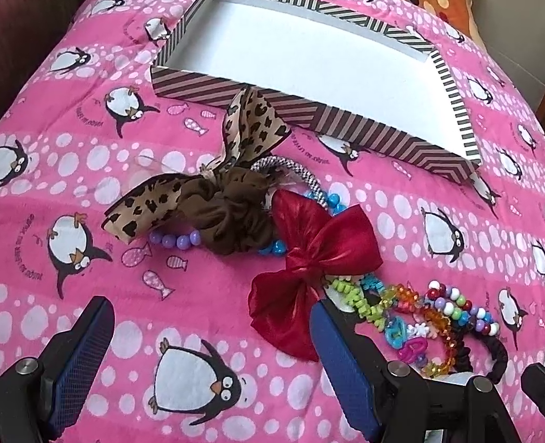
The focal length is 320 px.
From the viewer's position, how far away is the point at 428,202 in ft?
0.907

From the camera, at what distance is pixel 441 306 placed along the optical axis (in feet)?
0.689

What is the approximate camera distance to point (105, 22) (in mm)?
300

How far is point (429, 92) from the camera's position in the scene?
1.217 feet

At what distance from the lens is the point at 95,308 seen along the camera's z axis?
0.296ft

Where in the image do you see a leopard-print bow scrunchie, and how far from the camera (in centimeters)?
[215,192], 18.3 centimeters

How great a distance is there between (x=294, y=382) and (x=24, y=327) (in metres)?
0.174

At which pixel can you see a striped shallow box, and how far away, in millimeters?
[319,41], 363 millimeters

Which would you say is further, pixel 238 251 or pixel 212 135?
pixel 212 135

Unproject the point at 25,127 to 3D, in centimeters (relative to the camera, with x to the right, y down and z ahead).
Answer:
(-21.4, -8.7, 21.4)

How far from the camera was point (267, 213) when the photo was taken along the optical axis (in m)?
0.202

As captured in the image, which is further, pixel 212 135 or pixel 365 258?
pixel 212 135

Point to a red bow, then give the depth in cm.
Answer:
(309,270), 19.7 cm

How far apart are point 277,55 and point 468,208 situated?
0.263 metres

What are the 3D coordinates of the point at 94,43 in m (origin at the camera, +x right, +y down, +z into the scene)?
(-0.189, -0.204, 0.279)

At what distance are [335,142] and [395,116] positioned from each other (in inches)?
3.92

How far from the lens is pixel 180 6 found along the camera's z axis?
0.340 meters

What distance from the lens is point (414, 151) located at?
278 millimetres

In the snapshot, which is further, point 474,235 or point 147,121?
point 474,235

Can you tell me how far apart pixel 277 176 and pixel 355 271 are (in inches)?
3.43
